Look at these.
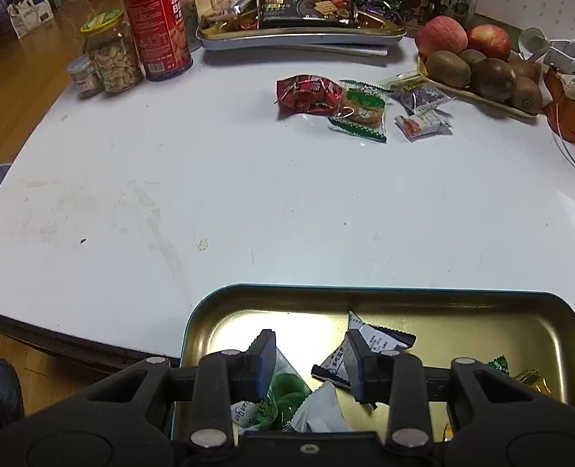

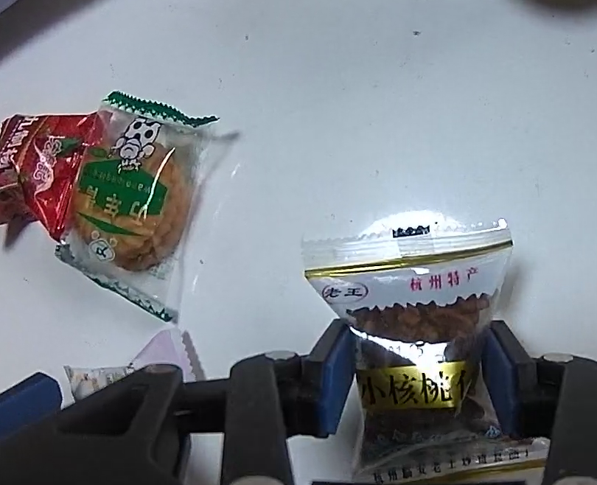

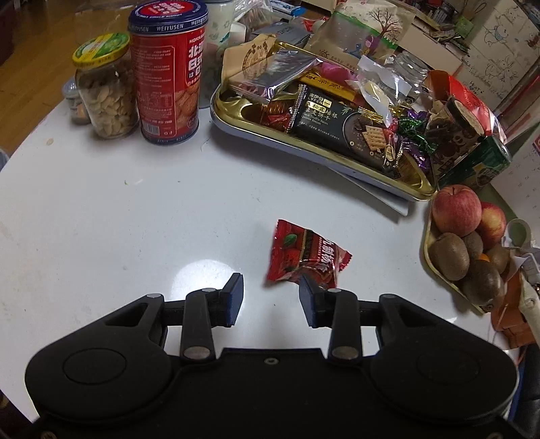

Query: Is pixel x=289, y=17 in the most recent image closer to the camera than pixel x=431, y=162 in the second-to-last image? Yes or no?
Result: No
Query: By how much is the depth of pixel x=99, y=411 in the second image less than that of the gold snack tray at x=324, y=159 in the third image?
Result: 17.5 centimetres
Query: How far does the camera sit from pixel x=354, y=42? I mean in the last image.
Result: Approx. 35.3 centimetres
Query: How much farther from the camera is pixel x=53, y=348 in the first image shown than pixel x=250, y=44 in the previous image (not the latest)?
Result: 4.3 centimetres
